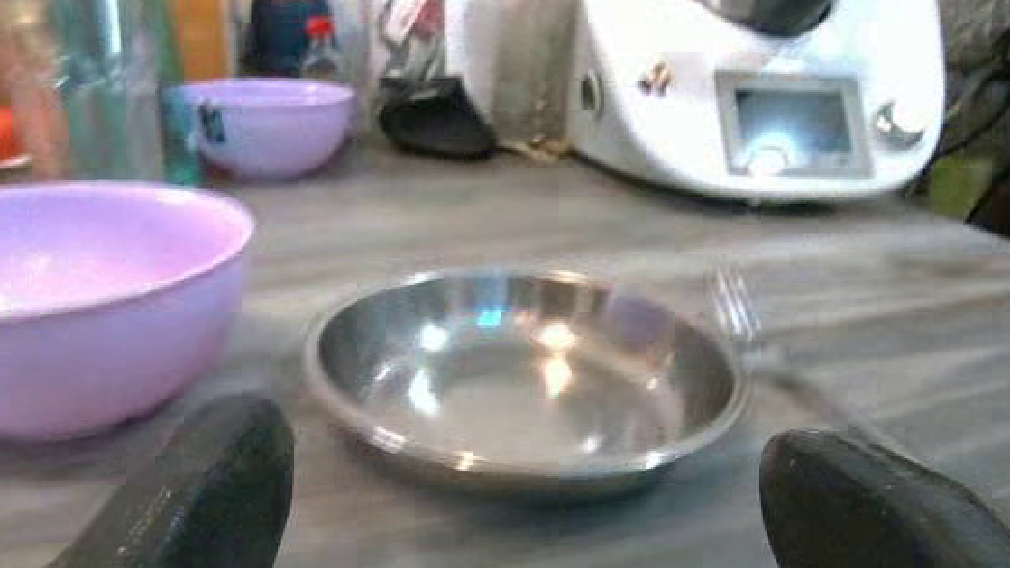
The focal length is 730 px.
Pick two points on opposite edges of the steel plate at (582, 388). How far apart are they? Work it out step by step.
True size ≈ 14.2 cm
Opposite edges: (306, 370), (743, 399)
Size in pixels = √((743 − 306)² + (399 − 370)²) = 438 px
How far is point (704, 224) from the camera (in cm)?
53.0
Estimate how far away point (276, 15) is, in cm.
63.3
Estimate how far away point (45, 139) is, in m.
0.389
